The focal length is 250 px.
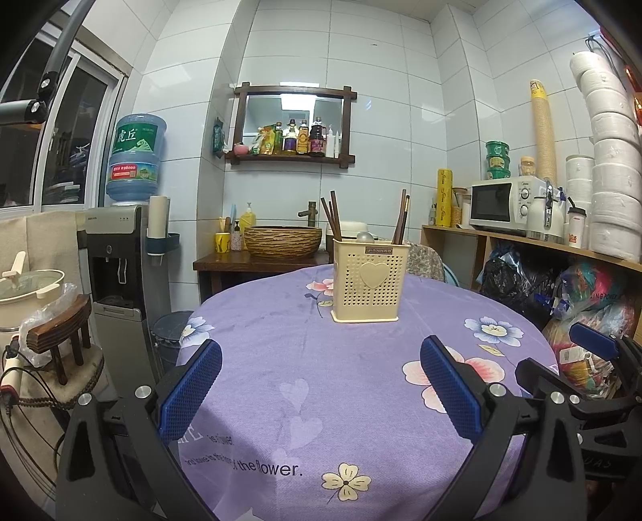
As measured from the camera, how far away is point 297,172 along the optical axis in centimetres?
140.0

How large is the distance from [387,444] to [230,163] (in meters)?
1.541

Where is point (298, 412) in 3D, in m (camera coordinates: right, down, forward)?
(-0.024, 0.151, 0.227)

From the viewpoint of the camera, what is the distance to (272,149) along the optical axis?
1270 millimetres

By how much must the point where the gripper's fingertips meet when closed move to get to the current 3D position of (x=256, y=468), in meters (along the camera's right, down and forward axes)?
(-0.055, 0.135, 0.021)

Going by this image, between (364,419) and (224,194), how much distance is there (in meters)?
1.453

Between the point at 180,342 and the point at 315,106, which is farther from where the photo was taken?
the point at 315,106

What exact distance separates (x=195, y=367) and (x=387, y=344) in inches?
13.78

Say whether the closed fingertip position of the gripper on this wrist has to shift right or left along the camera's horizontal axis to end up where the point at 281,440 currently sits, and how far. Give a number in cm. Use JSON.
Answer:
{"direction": "left", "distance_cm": 3.7}

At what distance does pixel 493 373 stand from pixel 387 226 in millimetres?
1334

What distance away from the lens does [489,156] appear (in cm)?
100.7

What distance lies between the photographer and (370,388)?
274 mm

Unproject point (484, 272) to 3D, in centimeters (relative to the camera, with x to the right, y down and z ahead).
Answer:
(69.9, 1.5, 89.6)

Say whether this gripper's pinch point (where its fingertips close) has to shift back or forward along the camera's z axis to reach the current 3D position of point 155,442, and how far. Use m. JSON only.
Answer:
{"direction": "back", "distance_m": 0.088}

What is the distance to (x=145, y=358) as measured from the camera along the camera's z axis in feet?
2.648

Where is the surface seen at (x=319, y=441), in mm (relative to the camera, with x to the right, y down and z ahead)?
(-2, 160, 188)

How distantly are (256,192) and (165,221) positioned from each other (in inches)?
26.44

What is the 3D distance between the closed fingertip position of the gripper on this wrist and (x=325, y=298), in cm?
46.4

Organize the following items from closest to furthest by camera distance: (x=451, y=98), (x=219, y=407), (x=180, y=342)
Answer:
(x=219, y=407), (x=180, y=342), (x=451, y=98)

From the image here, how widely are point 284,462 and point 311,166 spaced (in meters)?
1.469

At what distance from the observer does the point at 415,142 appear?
56.22 inches

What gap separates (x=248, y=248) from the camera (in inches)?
44.10

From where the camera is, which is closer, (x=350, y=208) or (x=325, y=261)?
(x=325, y=261)

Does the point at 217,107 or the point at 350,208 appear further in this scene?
the point at 350,208

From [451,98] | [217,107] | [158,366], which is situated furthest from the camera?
[451,98]

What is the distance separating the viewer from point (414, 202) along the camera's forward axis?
1.514 metres

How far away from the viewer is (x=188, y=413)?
0.071m
